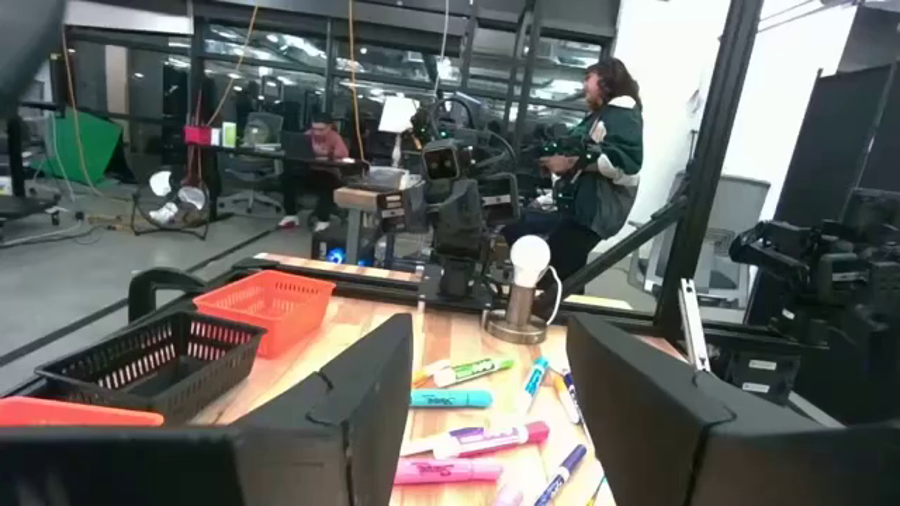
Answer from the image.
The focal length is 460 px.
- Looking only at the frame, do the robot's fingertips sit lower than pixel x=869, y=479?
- No.
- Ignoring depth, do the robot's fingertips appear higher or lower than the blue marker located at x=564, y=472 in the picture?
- Higher.
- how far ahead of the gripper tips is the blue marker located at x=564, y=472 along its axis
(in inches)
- 8.3 in.
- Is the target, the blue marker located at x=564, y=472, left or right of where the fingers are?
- Right.
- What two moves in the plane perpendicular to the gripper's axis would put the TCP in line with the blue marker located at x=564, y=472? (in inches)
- 3.4 in to the right / 10.1 in down.
